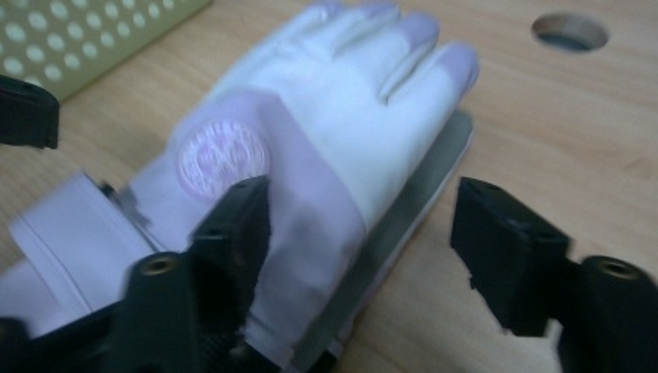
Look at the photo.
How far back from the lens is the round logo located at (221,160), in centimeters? 9.4
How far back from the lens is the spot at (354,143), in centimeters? 10.2
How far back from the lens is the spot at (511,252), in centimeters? 7.0
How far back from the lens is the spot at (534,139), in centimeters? 19.5
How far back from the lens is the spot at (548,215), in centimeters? 16.9
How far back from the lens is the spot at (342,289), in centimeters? 13.4
